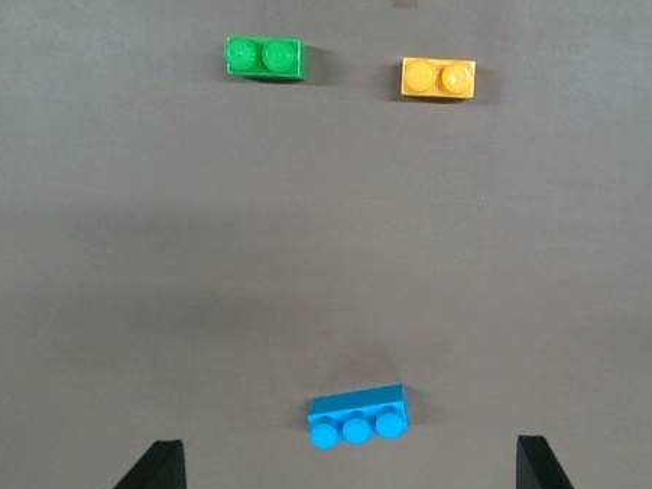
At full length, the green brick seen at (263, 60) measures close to 66 millimetres.
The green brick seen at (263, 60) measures 33 millimetres across.
